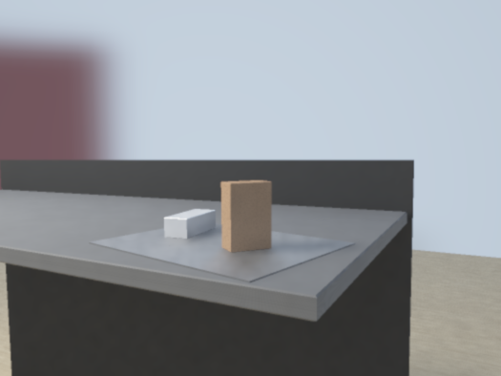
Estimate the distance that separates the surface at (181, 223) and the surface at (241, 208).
~14 cm
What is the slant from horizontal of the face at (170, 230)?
~90°
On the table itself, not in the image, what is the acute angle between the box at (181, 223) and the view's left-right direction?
~70°
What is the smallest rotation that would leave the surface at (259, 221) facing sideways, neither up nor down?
~0°
